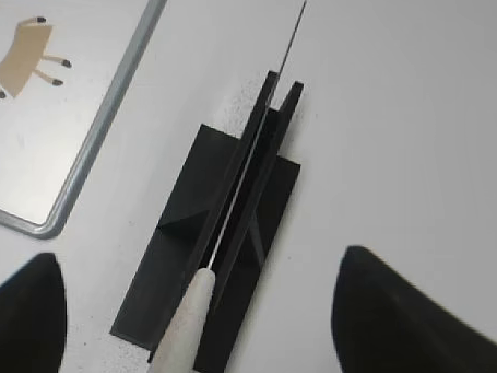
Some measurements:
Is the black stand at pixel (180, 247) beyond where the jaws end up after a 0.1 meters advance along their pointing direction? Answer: Yes
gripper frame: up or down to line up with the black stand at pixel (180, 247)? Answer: Down
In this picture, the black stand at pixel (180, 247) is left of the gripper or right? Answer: Left
